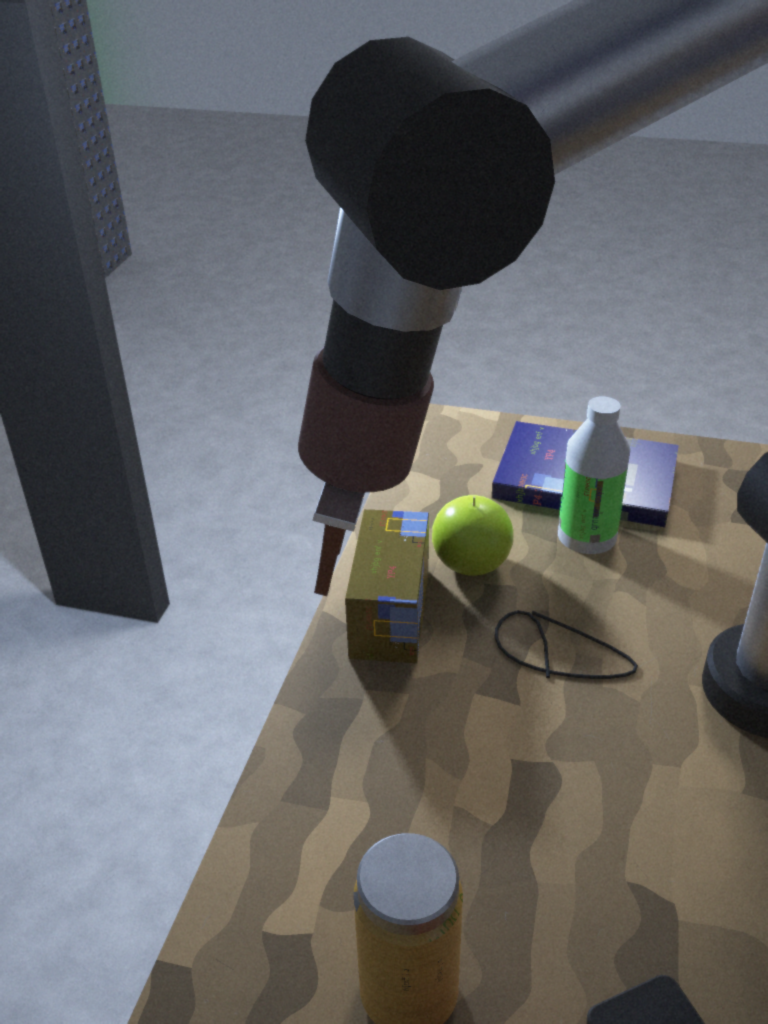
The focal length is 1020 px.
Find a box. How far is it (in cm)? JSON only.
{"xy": [388, 586], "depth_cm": 90.1}
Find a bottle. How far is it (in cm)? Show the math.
Position in the image: (594, 480)
Edge pixels: (565, 471), (625, 479)
Apparent size = √((625 - 565)² + (479 - 471)²) = 61 px
Physical size ≈ 5.8 cm
Depth = focal length · physical size / apparent size = 1020 · 5.8 / 61 = 97.0 cm
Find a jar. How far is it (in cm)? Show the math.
Position in the image: (408, 930)
Edge pixels: (356, 928), (461, 928)
Apparent size = 461 - 356 = 105 px
Physical size ≈ 6.3 cm
Depth = focal length · physical size / apparent size = 1020 · 6.3 / 105 = 61.2 cm
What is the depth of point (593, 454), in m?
0.979
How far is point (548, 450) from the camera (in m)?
1.157
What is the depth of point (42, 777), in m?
2.000
